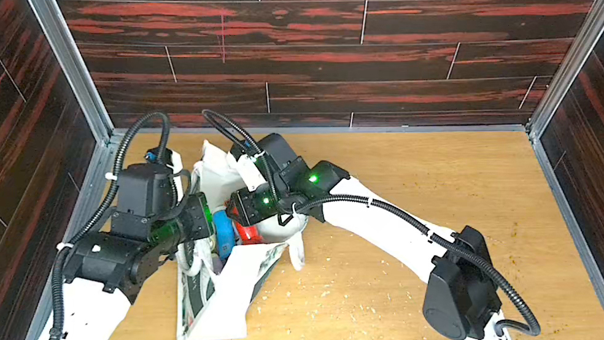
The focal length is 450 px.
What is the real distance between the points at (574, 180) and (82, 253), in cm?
108.5
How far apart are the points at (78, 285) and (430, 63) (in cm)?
89.0
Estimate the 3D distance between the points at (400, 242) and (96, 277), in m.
0.359
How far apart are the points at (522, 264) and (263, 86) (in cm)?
72.3
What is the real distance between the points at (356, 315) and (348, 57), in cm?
56.8
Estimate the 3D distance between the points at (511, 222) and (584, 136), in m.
0.262
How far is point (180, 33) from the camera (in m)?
1.000
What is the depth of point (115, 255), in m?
0.496
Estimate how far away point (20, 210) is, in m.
0.894
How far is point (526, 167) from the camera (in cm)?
115.6
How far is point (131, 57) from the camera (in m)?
1.054
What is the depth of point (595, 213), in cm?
101.1
